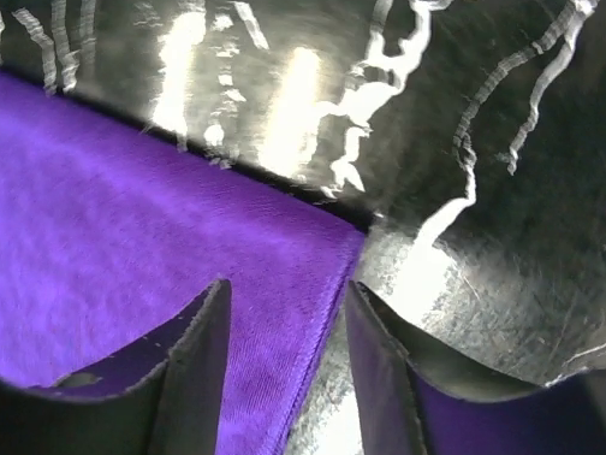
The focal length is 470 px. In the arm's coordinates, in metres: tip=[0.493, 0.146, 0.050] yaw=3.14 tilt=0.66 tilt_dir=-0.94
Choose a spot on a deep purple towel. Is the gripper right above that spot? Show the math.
Deep purple towel: at (61, 231)
Where the gripper would land: (319, 256)
Error right in the image ≈ -0.146 m
Error up in the image ≈ -0.014 m (measured parallel to the ground, though from here the point appears above the landing spot)
Image right, in the arm's axes = (cos(yaw), sin(yaw)) = (cos(3.14), sin(3.14)) = (-1.000, 0.002)
Image up, in the arm's axes = (-sin(yaw), cos(yaw)) = (-0.002, -1.000)
Move = error right × image right + error up × image up = -0.146 × (-1.000, 0.002) + (-0.014) × (-0.002, -1.000) = (0.146, 0.014) m
Goal = tip + move = (0.493, 0.146) + (0.146, 0.014) = (0.639, 0.160) m
Length of the move = √(0.146² + 0.014²) = 0.147 m
Lined up (within 0.02 m)? 0.147 ≥ 0.02, so no
